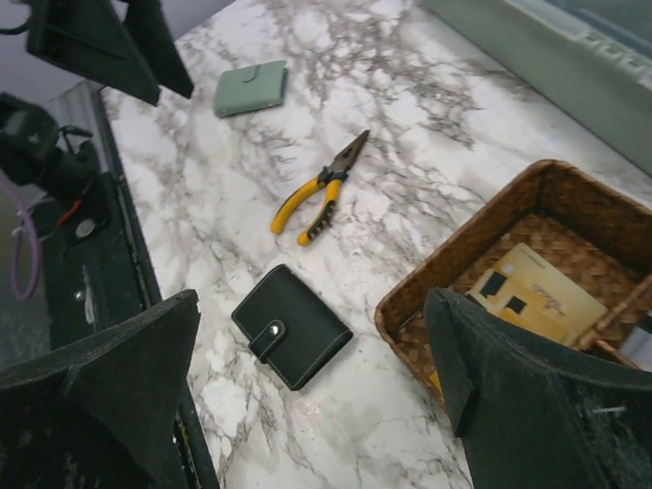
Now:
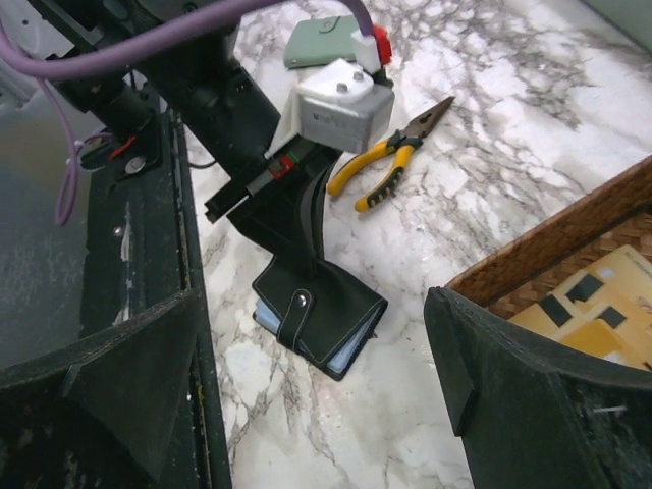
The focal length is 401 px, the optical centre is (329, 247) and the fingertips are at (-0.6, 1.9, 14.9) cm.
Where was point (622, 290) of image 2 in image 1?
[522, 281]
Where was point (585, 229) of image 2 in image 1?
[486, 235]
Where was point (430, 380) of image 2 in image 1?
[383, 383]
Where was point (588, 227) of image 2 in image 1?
[488, 233]
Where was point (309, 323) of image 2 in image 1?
[282, 348]
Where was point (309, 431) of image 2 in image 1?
[287, 448]
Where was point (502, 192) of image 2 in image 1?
[420, 210]
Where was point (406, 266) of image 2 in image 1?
[349, 287]
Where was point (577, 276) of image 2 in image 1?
[486, 275]
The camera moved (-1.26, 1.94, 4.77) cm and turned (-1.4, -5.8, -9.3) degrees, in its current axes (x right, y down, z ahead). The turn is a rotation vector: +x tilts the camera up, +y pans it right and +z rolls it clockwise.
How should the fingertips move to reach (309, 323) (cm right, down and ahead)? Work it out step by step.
Match in image 1: (282, 348)
Lens distortion: small
With the camera's turn undone = (282, 348) rotated by (1.4, 5.8, 9.3) degrees = (308, 331)
Disparity in y = 331 - 323 = 8 px, too small to triangulate
Estimated depth: about 32.4 cm
Right of the camera = (x - centre x) * depth / focal length = (309 - 329) * 32.4 / 401 = -1.6 cm
Down from the camera = (y - centre y) * depth / focal length = (323 - 247) * 32.4 / 401 = 6.1 cm
From the fingertips = (right, down, depth) - fingertips = (-1.6, 6.1, 32.4) - (-0.6, 1.9, 14.9) = (-1.0, 4.2, 17.5) cm
Would closing now pinch that exact spot? no
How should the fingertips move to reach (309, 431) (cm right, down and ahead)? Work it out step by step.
Match in image 1: (287, 448)
Lens distortion: small
With the camera's turn undone = (287, 448) rotated by (1.4, 5.8, 9.3) degrees = (297, 428)
Disparity in x = 297 - 309 = -12 px
Pixels from centre = 297 - 329 = -32 px
Depth = (focal length * move right - pixels from centre * move ahead) / disparity = (401 * (-1.26) - (-32) * 4.77) / (-12) = (-505.26 - (-152.64)) / (-12) = -352.62 / (-12) = 29.4 cm
Right of the camera: about -1.5 cm
Down from the camera: about 13.6 cm
From the fingertips = (right, down, depth) - fingertips = (-1.5, 13.6, 29.4) - (-0.6, 1.9, 14.9) = (-0.9, 11.7, 14.5) cm
Would closing now pinch that exact spot? no
